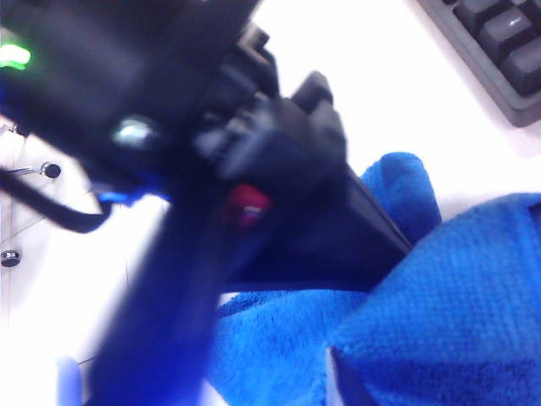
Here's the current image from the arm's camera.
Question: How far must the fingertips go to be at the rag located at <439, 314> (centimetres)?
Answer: Approximately 5.8 cm.

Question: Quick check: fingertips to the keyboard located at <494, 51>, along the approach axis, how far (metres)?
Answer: Approx. 0.116 m.

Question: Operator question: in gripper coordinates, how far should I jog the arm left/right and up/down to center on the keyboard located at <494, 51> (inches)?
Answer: 4.0 in to the right; 2.0 in up.

